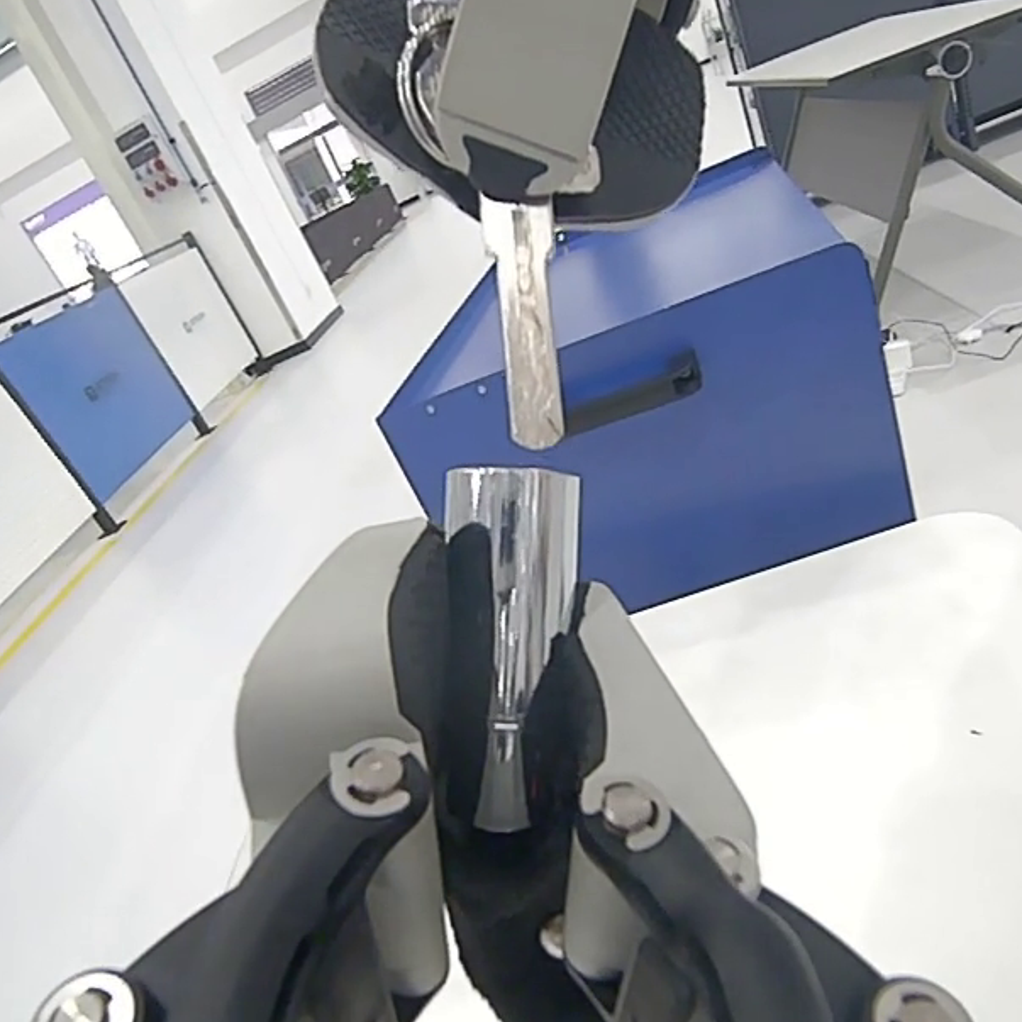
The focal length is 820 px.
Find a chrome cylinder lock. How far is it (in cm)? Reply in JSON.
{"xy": [505, 541], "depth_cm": 11.3}
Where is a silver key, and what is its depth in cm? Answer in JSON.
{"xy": [533, 344], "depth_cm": 12.3}
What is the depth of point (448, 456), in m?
0.714
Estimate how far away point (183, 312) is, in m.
5.387
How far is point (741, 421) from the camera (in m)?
0.648
